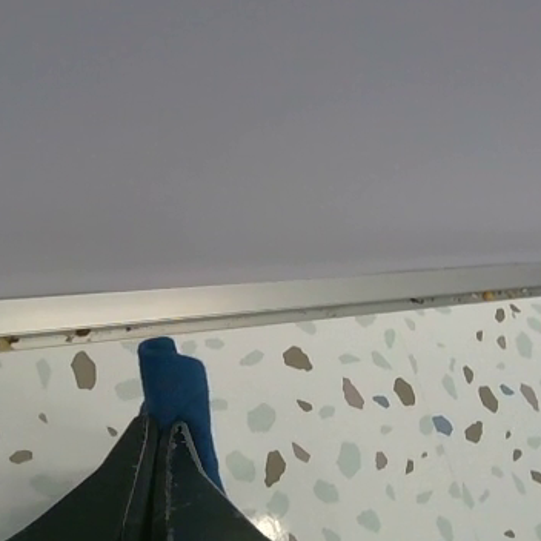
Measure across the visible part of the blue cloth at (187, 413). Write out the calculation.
Physical size ≈ 1.4 cm
Opposite edges: (154, 418), (209, 411)
Size in pixels = √((209 − 154)² + (418 − 411)²) = 55 px
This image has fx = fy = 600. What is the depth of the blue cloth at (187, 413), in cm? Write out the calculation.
Depth = focal length × physical size / size in pixels = 600 × 1.4 / 55 = 15.3 cm
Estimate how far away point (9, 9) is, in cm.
15.4
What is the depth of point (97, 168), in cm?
22.8
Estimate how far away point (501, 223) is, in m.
0.39
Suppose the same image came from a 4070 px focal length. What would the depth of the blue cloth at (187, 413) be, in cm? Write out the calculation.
Depth = focal length × physical size / size in pixels = 4070 × 1.4 / 55 = 103.6 cm
